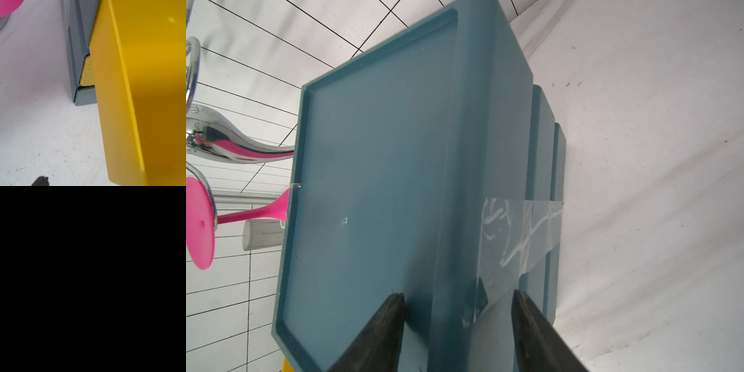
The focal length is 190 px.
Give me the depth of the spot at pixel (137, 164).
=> 83 millimetres
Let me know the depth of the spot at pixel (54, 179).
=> 255 millimetres
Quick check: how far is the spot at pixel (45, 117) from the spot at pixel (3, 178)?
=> 79 millimetres
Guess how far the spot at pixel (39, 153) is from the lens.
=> 259 millimetres
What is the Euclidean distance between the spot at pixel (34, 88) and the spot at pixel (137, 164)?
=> 224 millimetres
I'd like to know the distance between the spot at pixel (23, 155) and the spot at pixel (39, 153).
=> 18 millimetres
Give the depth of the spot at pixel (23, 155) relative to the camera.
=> 255 millimetres
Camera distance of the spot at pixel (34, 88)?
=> 279 millimetres
